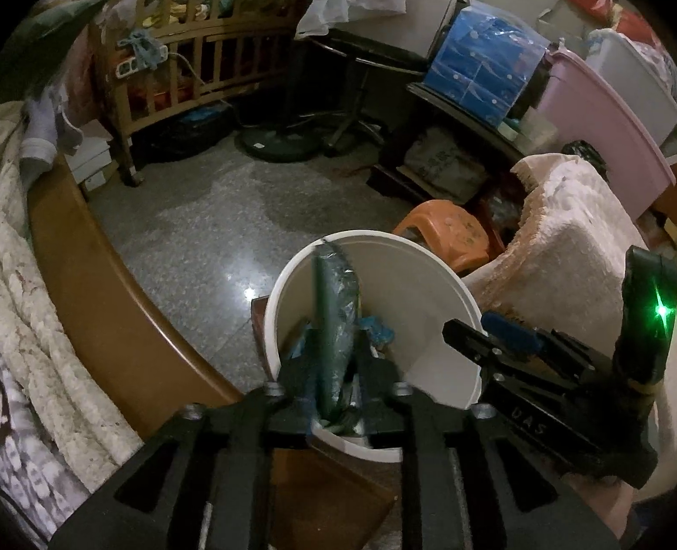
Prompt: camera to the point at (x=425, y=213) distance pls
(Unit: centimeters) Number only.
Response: 69.9

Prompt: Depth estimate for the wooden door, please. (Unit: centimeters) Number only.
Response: not in view

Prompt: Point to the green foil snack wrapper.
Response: (x=335, y=304)

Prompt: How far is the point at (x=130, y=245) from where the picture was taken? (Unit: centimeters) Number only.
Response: 60.5

